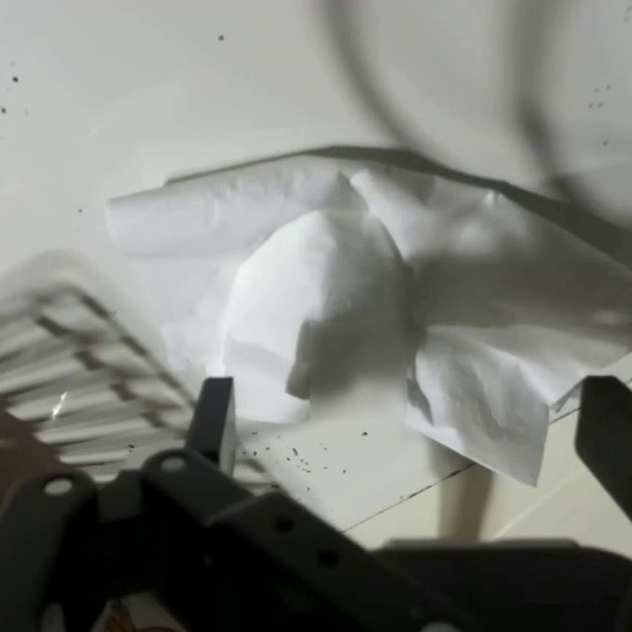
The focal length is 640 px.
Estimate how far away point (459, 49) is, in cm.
16.1
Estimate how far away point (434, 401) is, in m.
0.202
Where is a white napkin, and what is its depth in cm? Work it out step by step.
Location: (306, 255)
Edges: (117, 246), (614, 360)
Apparent size = sqrt((614 - 117)^2 + (360 - 246)^2) = 510 px
Real size: about 15.4 cm
Distance from the camera = focal length * real size / apparent size = 640 * 15.4 / 510 = 19.3 cm
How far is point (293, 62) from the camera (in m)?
0.165
